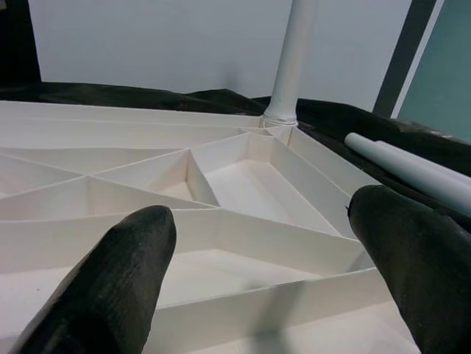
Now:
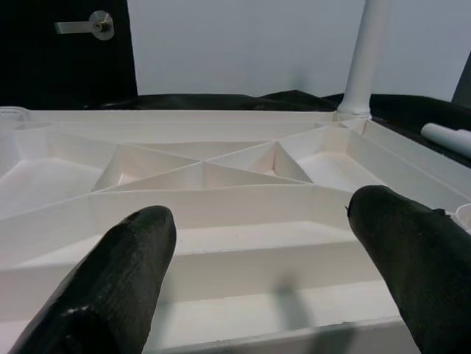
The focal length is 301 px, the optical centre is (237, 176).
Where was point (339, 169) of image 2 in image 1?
[260, 182]
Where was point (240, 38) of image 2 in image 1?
[165, 27]
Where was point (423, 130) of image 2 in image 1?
[346, 140]
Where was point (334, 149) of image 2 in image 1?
[257, 157]
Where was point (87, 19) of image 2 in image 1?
out of view
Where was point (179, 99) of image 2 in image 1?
[88, 91]
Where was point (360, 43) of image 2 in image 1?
[287, 45]
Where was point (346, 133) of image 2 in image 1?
[270, 141]
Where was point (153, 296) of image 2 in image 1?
on the gripper
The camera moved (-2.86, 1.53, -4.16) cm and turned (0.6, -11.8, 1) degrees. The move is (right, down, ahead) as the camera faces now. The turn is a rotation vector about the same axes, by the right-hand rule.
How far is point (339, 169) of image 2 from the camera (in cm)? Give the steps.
Same point in image 1: (260, 182)
Lens distortion: small
Without the rotation = (260, 182) rotated by (-0.6, 11.8, -1) degrees = (324, 184)
Parallax in x = 324 - 339 = -15 px
Pixels from centre = 324 - 237 = 87 px
Depth = (focal length * move right - pixels from centre * move ahead) / parallax = (301 * (-2.86) - 87 * (-4.16)) / (-15) = (-860.86 - (-361.92)) / (-15) = -498.94 / (-15) = 33.3 cm
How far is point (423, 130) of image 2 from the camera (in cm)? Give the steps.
Same point in image 1: (346, 140)
Lens distortion: small
Without the rotation = (346, 140) rotated by (-0.6, 11.8, -1) degrees = (422, 137)
Parallax in y = 137 - 130 = 7 px, too small to triangulate
Estimated depth: about 43.8 cm
